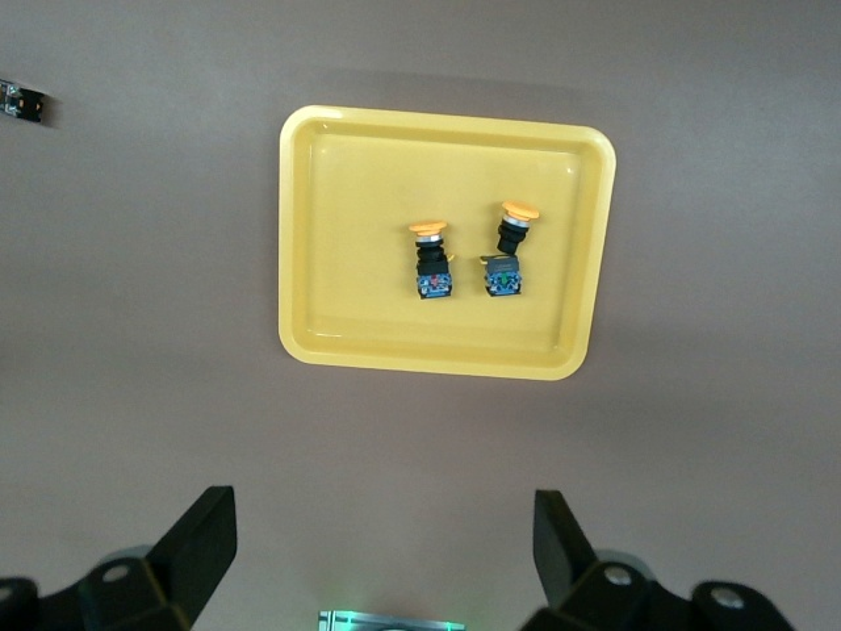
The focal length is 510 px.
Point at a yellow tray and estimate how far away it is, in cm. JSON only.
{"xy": [365, 174], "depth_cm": 53.1}
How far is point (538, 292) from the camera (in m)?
0.56
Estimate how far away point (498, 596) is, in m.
0.66
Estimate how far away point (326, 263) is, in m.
0.55
